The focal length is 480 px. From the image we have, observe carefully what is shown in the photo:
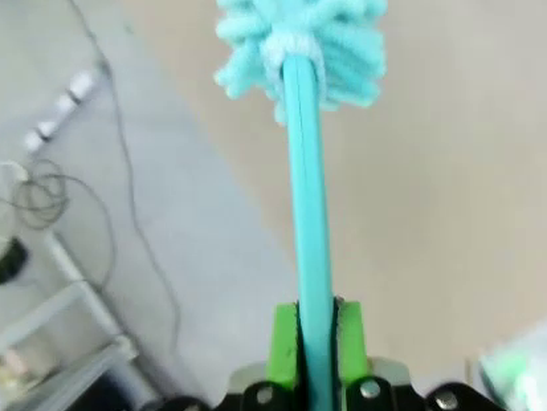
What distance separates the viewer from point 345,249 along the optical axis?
48.6 centimetres

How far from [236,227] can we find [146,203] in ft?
1.095

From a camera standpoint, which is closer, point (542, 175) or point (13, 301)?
point (542, 175)

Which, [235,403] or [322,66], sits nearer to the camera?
[235,403]

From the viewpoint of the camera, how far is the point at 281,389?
106mm

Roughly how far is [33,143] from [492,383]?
1.716 metres

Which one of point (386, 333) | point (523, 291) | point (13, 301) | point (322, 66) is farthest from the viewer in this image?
point (13, 301)

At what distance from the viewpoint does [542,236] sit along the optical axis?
0.417 m

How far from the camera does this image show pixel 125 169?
158.0 centimetres

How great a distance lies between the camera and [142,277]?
1.690m

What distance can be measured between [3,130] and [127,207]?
0.680 metres

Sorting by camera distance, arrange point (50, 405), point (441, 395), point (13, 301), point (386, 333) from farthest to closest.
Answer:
1. point (13, 301)
2. point (50, 405)
3. point (386, 333)
4. point (441, 395)

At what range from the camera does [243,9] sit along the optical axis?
0.473 ft

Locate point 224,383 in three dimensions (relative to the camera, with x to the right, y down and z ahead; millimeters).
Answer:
(-185, 664, 1709)

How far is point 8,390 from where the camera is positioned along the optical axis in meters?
2.167

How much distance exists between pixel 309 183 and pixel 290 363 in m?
0.050

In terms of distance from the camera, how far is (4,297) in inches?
79.97

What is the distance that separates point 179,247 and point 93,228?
37.2cm

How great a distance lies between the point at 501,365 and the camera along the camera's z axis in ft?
1.979

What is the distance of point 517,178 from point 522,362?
32.7 centimetres

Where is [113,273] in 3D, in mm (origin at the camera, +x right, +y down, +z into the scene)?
(-603, 258, 1735)

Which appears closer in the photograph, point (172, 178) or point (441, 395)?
point (441, 395)

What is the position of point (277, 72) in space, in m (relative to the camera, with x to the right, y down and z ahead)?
(0.001, -0.040, 0.140)
